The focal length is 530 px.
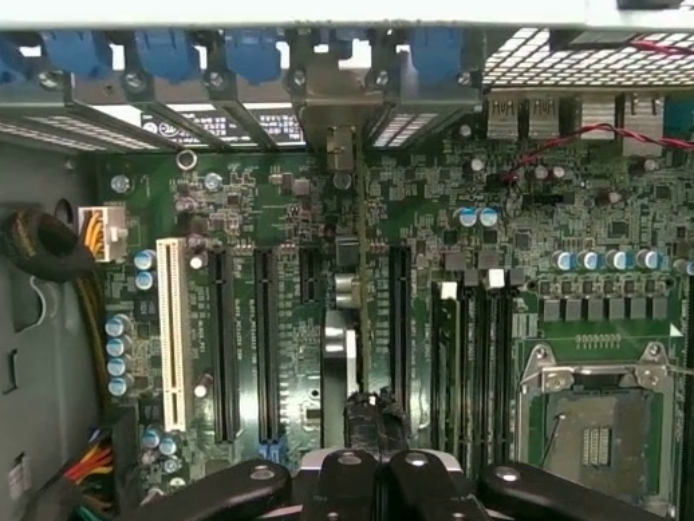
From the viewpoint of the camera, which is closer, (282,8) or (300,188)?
(282,8)

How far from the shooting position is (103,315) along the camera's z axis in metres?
0.241

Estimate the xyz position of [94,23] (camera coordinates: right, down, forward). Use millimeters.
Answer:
(-43, -40, 88)

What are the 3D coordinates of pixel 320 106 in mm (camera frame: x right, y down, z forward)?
(-7, -40, 135)

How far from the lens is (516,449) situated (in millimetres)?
253

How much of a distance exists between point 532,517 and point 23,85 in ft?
0.478

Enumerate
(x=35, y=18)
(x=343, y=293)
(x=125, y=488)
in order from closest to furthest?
(x=35, y=18) → (x=343, y=293) → (x=125, y=488)

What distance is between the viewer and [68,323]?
224 millimetres

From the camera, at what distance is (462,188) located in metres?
0.242

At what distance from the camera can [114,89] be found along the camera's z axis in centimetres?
13.1

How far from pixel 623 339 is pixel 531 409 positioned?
55 millimetres

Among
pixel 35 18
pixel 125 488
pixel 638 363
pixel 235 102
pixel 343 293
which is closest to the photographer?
pixel 35 18

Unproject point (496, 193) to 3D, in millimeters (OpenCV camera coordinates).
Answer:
(69, -31, 242)

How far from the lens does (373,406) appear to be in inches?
6.08

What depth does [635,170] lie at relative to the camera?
0.242m

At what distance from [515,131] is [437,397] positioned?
0.412 feet

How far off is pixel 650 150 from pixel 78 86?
20.9cm

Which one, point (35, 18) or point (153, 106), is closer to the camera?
point (35, 18)

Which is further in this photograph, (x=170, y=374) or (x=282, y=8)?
(x=170, y=374)

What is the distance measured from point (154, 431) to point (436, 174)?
0.175 m

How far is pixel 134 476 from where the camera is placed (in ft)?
0.781

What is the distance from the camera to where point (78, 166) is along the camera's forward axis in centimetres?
23.1
